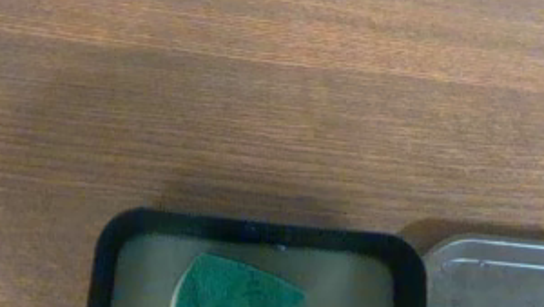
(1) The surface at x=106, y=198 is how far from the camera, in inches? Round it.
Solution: ~15 in
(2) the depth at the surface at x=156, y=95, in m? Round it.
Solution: ~0.40 m
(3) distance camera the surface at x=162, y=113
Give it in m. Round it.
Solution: ~0.39 m
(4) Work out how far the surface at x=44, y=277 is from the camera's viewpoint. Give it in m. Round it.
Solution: ~0.35 m
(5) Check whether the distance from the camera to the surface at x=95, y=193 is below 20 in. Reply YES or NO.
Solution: YES
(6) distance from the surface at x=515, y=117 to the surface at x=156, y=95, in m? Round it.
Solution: ~0.26 m
